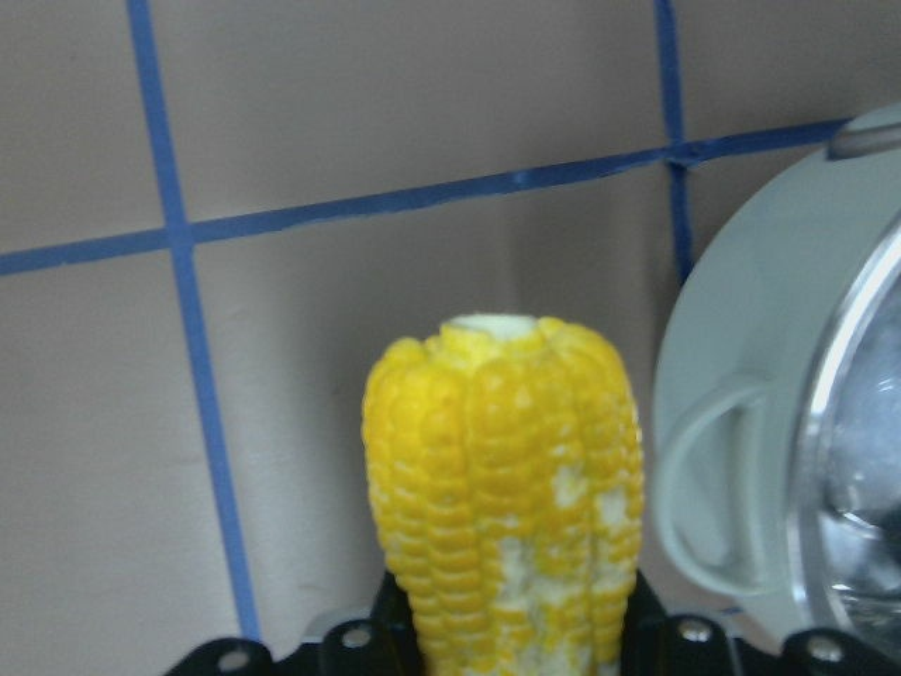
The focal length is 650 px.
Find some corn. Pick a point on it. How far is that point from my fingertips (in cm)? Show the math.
Where the fingertips would meet: pixel (505, 574), depth ≈ 16.0 cm
Corn: pixel (501, 435), depth ≈ 10.6 cm
Forward = object depth - fingertip depth = 10.6 - 16.0 = -5.4 cm
Right of the fingertips ≈ -0.5 cm
Down from the fingertips ≈ -4.2 cm
Distance = sqrt(forward^2 + right^2 + down^2) = sqrt((-5.4)^2 + (-0.5)^2 + (-4.2)^2) = 6.9 cm
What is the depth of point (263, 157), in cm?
31.2
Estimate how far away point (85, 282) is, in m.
0.32
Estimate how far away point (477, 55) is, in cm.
31.3
